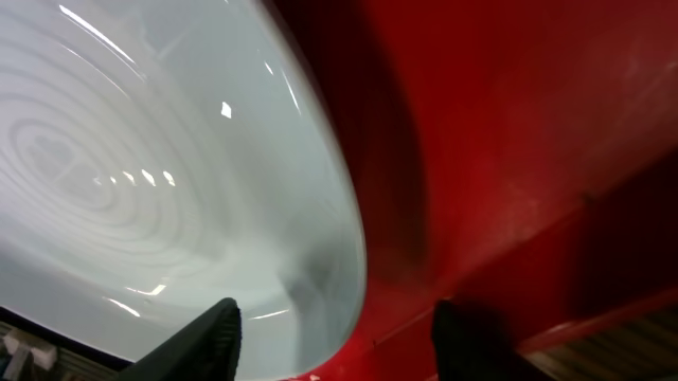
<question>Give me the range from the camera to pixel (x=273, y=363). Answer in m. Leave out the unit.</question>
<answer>0.128</answer>
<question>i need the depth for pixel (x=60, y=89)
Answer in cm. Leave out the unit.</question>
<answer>8.8</answer>
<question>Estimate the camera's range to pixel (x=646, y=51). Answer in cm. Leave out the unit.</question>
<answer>5.2</answer>
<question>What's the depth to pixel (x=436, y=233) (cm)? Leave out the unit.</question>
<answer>8.7</answer>
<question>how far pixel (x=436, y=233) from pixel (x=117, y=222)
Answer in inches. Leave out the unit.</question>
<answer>4.3</answer>
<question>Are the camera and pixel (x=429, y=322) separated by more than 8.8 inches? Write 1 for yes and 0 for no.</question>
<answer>0</answer>
